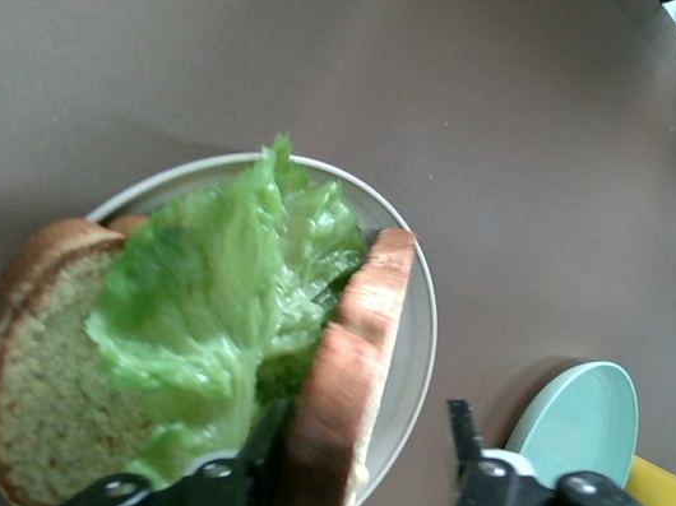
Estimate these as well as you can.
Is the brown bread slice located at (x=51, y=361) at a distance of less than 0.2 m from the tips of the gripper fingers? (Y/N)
Y.
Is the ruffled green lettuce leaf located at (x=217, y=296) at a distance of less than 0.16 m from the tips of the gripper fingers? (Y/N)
Y.
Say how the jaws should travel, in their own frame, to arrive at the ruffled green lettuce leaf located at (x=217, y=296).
Left: 0.056 m, up: 0.040 m, forward: 0.017 m.
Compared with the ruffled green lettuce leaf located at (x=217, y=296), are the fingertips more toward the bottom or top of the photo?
Bottom.
